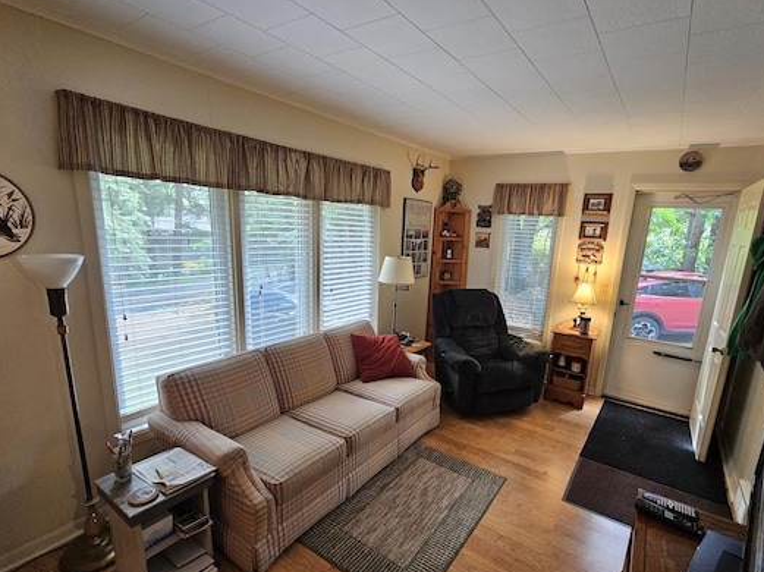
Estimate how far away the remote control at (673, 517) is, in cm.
135.9
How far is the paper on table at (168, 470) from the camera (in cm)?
174.9
